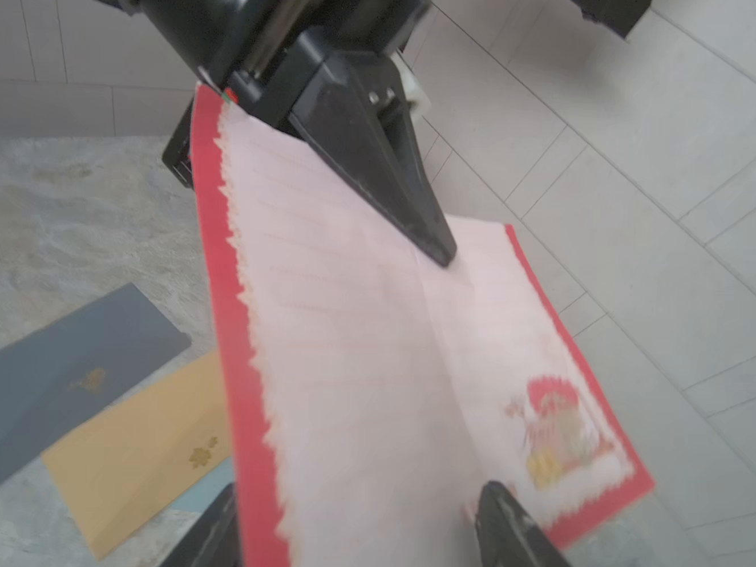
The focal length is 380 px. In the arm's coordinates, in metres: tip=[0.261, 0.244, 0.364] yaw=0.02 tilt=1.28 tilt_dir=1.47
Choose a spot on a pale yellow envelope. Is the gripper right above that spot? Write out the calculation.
Pale yellow envelope: pixel (140, 453)
Where the gripper would land: (363, 499)
Offset right in the picture ≈ -0.098 m
Offset up in the picture ≈ 0.127 m
Picture right, in the arm's axes = (cos(yaw), sin(yaw)) = (cos(0.02), sin(0.02)) = (1.000, 0.020)
Picture up, in the arm's axes = (-sin(yaw), cos(yaw)) = (-0.020, 1.000)
Move = offset right × picture right + offset up × picture up = -0.098 × (1.000, 0.020) + 0.127 × (-0.020, 1.000) = (-0.101, 0.125) m
Target = tip + move = (0.261, 0.244) + (-0.101, 0.125) = (0.160, 0.369) m
Distance to move = √((-0.101)² + 0.125²) = 0.161 m
Lined up (within 0.02 m)? 0.161 ≥ 0.02, so no
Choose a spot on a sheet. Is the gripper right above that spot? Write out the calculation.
Sheet: pixel (409, 381)
Where the gripper would land: (363, 499)
Offset right in the picture ≈ 0.009 m
Offset up in the picture ≈ 0.027 m
Picture right, in the arm's axes = (cos(yaw), sin(yaw)) = (cos(0.02), sin(0.02)) = (1.000, 0.020)
Picture up, in the arm's axes = (-sin(yaw), cos(yaw)) = (-0.020, 1.000)
Move = offset right × picture right + offset up × picture up = 0.009 × (1.000, 0.020) + 0.027 × (-0.020, 1.000) = (0.008, 0.027) m
Target = tip + move = (0.261, 0.244) + (0.008, 0.027) = (0.269, 0.271) m
Distance to move = √(0.008² + 0.027²) = 0.028 m
Lined up (within 0.02 m)? 0.028 ≥ 0.02, so no
